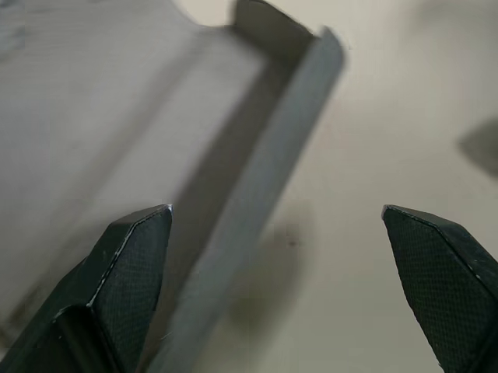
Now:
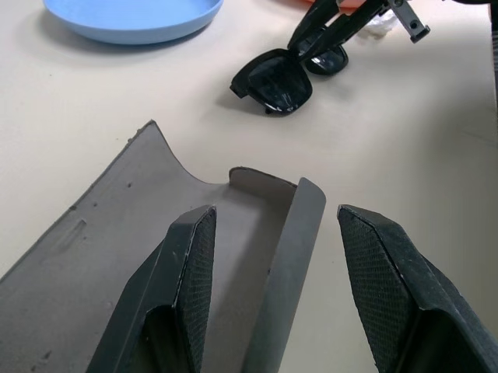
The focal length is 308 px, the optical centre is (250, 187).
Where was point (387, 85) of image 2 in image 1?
out of view
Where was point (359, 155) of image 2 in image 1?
out of view
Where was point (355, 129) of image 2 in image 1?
out of view
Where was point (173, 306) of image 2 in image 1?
on the gripper
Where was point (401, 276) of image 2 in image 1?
on the gripper
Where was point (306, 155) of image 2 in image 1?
out of view
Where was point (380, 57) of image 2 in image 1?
out of view
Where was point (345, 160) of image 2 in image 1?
out of view
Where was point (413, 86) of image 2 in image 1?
out of view
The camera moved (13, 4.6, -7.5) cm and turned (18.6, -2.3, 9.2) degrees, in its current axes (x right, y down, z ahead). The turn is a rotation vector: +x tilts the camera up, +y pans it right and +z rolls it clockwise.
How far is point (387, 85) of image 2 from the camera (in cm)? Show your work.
Match in image 1: out of view, so can't triangulate
Depth by eye ~ 27.0 cm
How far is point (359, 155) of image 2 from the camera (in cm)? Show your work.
Match in image 1: out of view, so can't triangulate
Depth by eye ~ 21.7 cm
